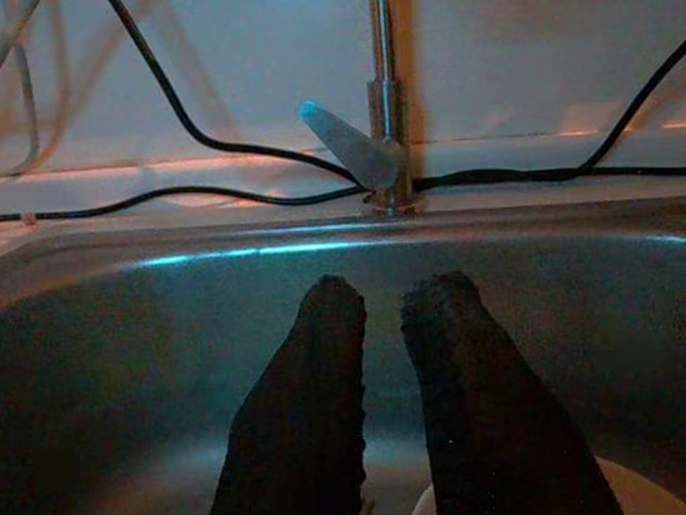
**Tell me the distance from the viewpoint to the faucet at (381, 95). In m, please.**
Depth: 0.327 m.

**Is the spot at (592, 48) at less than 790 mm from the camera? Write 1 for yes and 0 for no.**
1

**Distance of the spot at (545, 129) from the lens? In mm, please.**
Estimated at 379 mm.

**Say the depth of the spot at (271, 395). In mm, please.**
It's roughly 70 mm from the lens.

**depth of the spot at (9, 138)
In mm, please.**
It's roughly 419 mm from the lens.

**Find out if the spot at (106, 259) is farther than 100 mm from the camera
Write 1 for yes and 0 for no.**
1

